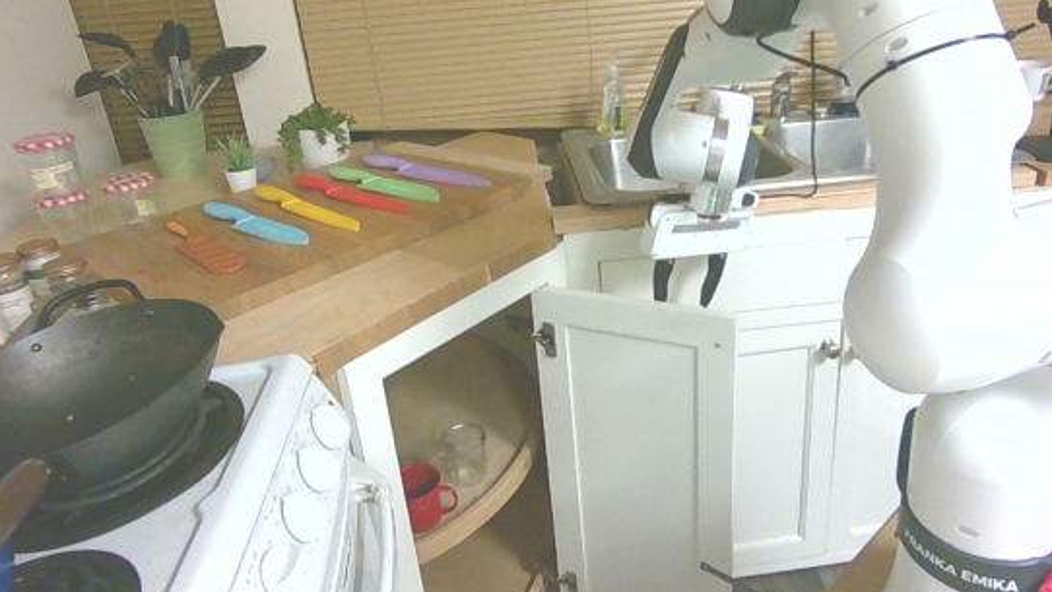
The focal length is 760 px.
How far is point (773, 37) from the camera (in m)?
0.792
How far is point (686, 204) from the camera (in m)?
1.138
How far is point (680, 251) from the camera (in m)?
1.151
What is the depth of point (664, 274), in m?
1.165
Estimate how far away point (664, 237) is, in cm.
112.6
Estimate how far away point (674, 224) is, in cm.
112.9
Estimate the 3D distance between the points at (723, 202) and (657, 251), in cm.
12.0
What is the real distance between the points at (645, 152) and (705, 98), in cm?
15.0
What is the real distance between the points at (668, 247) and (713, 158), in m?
0.182
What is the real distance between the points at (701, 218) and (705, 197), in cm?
3.9
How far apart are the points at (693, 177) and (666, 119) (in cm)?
10.0
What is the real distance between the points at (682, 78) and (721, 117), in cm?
15.9
